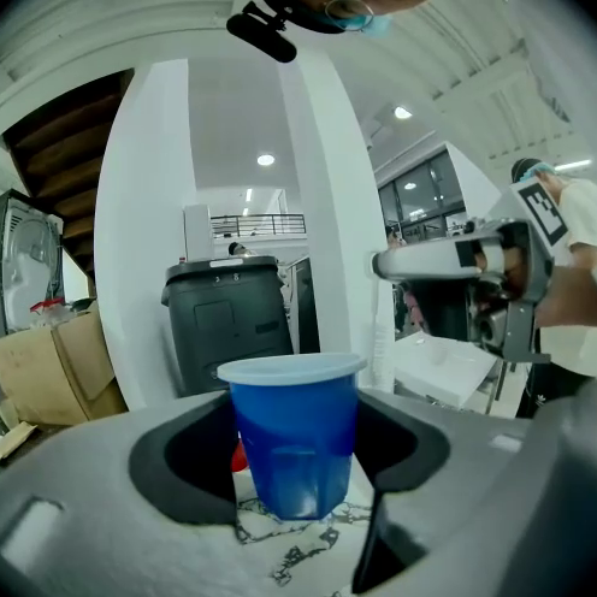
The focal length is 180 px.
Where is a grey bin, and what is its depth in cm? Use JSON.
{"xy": [226, 305], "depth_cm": 70.2}
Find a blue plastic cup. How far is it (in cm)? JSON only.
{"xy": [296, 405], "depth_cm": 6.2}
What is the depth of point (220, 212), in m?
4.665
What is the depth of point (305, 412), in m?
0.062
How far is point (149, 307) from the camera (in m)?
0.720
